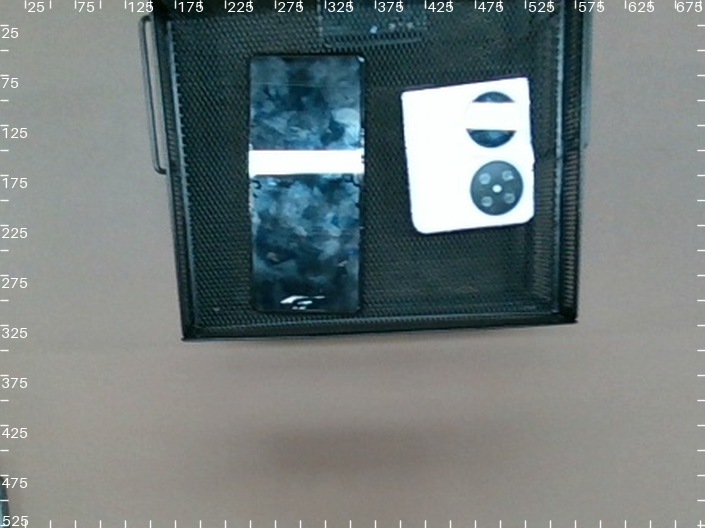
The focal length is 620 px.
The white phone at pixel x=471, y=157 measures 3.0 in across.
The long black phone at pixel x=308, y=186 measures 2.8 in across.
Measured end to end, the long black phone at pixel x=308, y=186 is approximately 6.1 in.
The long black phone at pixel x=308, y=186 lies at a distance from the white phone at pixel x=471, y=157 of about 4.0 in.
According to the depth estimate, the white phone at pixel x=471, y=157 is 14.5 in from the camera.
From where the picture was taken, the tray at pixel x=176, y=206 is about 15.2 in away.
